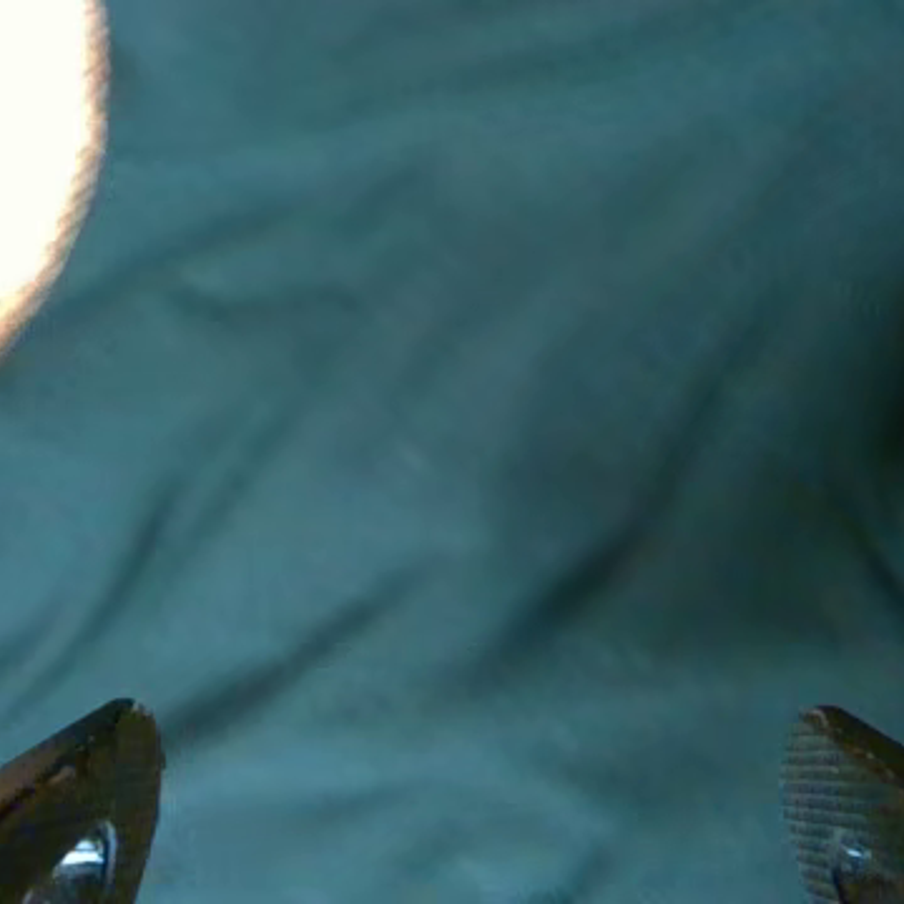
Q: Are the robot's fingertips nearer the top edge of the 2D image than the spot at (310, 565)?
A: no
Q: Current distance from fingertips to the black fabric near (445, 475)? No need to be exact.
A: 5 in
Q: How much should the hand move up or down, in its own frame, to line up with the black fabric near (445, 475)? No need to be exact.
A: down 1 in
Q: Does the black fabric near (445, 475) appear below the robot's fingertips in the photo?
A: no
